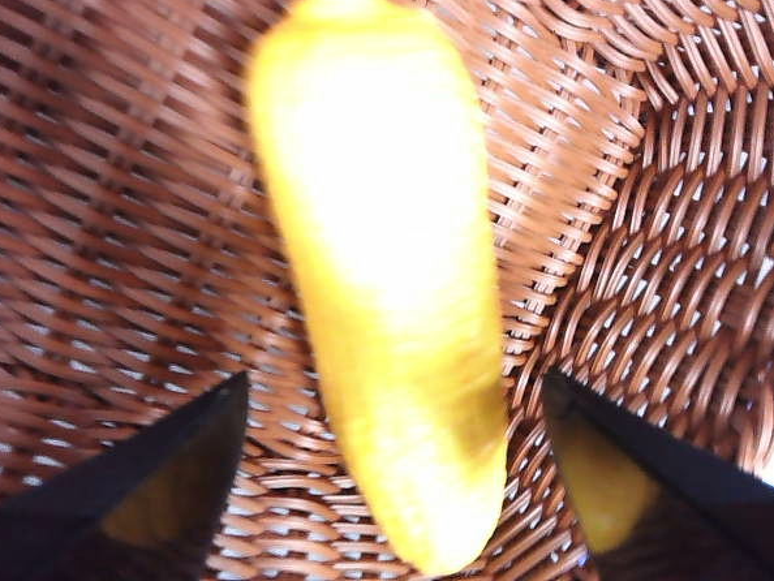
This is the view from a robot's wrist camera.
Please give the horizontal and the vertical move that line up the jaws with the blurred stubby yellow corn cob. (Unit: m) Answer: left by 0.002; up by 0.023
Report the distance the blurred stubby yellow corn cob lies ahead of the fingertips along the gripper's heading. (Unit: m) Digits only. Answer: 0.008
